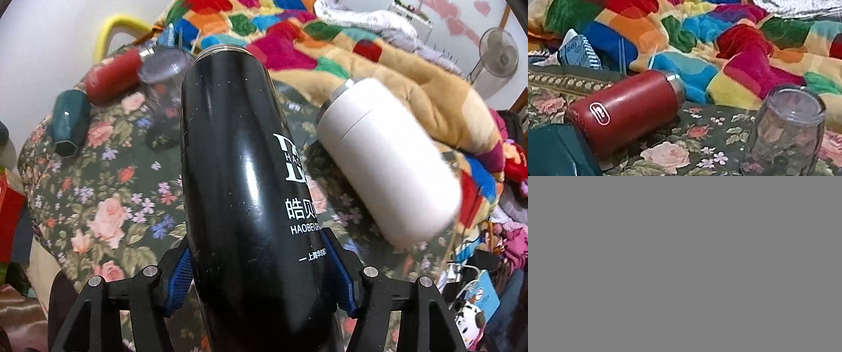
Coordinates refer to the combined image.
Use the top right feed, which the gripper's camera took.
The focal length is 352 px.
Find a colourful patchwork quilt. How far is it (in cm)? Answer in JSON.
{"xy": [705, 21], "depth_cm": 81.8}
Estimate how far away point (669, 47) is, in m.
0.701
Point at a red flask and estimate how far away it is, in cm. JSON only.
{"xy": [625, 118], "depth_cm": 32.3}
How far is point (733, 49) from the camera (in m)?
0.683
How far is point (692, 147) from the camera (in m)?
0.358
